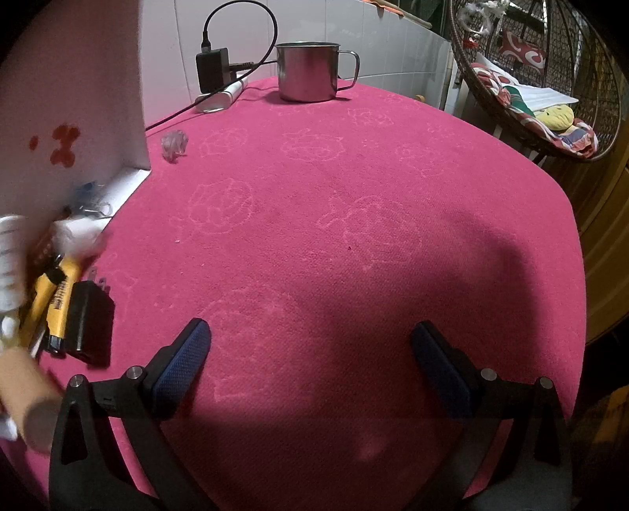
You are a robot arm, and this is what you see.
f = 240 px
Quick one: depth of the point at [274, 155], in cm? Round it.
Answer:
It's about 20 cm away.
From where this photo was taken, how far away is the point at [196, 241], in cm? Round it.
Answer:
Close to 14 cm.
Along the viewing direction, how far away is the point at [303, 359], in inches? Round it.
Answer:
Looks like 4 in.
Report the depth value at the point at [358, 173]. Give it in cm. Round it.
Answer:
The camera is 19 cm from the point at [358, 173].
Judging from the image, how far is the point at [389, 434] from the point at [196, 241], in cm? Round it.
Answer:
I get 15 cm.
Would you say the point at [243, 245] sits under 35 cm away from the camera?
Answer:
Yep.
